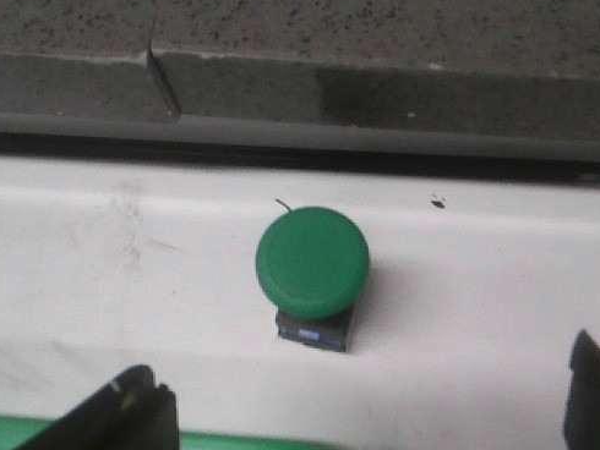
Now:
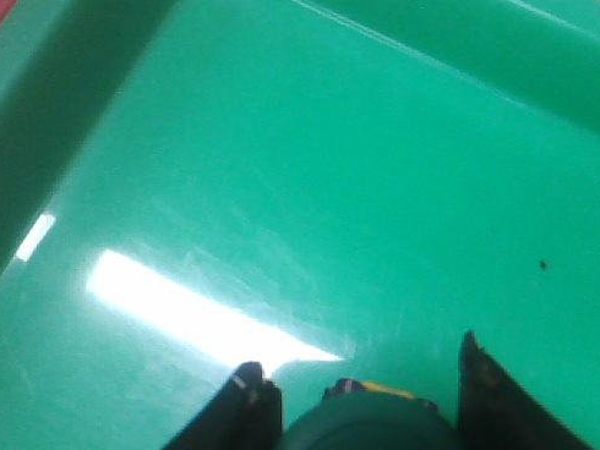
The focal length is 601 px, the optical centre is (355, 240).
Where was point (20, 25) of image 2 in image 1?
out of view
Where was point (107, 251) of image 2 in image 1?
out of view
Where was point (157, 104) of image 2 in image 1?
out of view
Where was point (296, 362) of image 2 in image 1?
out of view
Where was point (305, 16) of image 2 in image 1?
out of view
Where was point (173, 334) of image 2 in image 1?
out of view
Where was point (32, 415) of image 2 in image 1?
out of view
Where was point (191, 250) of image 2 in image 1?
out of view
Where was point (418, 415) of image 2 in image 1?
moved
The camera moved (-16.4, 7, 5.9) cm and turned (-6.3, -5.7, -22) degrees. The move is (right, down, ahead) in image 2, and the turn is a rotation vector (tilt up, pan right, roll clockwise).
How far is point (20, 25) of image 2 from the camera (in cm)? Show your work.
In image 1: out of view, so can't triangulate
Depth ≈ 17.4 cm
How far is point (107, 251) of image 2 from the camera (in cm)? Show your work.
In image 1: out of view, so can't triangulate
Depth ≈ 18.4 cm
